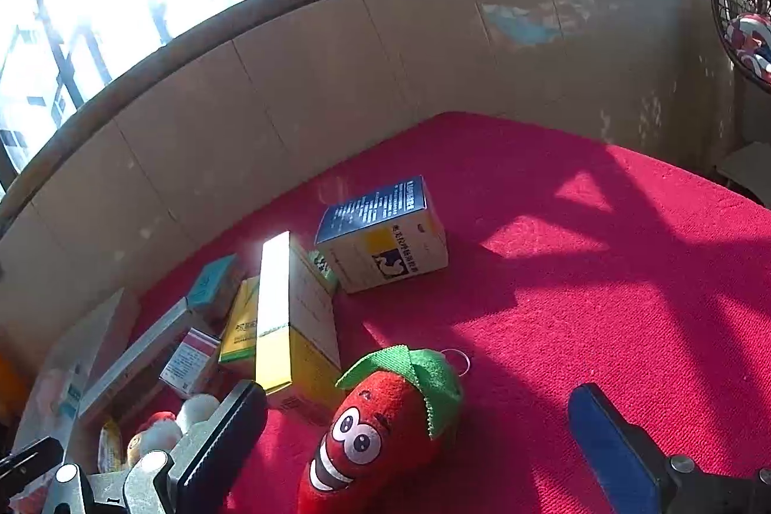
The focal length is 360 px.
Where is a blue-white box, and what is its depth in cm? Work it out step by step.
Pixel: (383, 241)
Edge pixels: (324, 259), (438, 219)
Size in pixels = √((438 − 324)² + (259 − 219)²) = 121 px
Actual size ≈ 8.2 cm
Depth = focal length × actual size / size in pixels = 360 × 8.2 / 121 = 24.4 cm
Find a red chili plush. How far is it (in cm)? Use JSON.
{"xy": [375, 444], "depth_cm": 13.1}
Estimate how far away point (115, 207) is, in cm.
38.2
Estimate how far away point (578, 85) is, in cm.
64.4
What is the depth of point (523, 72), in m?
0.574
